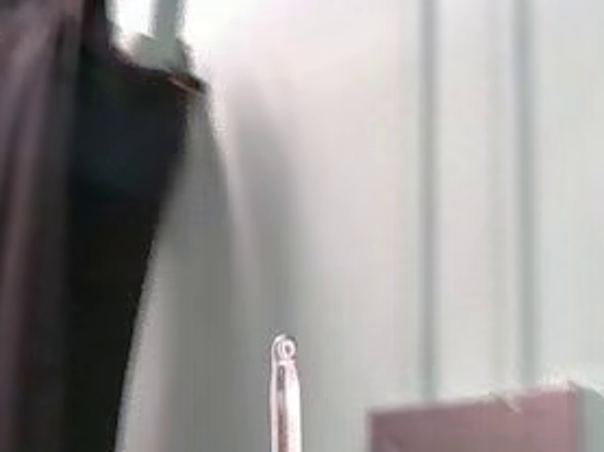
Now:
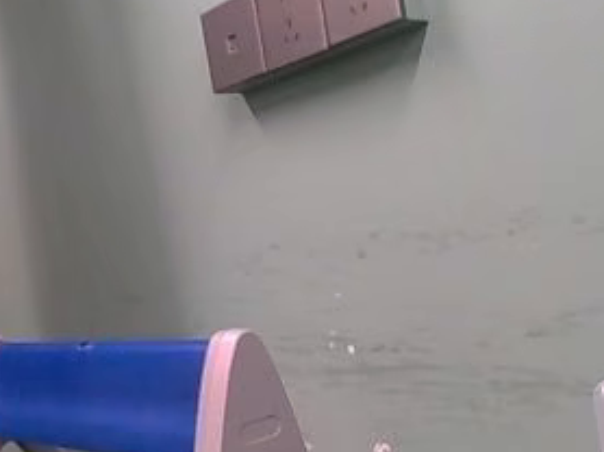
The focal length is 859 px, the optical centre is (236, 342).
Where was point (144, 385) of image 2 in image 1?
out of view
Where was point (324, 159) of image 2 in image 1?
out of view
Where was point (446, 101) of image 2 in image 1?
out of view
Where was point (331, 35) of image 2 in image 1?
out of view
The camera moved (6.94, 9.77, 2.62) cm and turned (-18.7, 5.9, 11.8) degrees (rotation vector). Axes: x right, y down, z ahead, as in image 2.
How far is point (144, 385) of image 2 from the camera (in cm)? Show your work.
Match in image 1: out of view, so can't triangulate
Estimated depth ≈ 49.0 cm
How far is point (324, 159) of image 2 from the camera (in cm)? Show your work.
Match in image 1: out of view, so can't triangulate
Estimated depth ≈ 87.5 cm
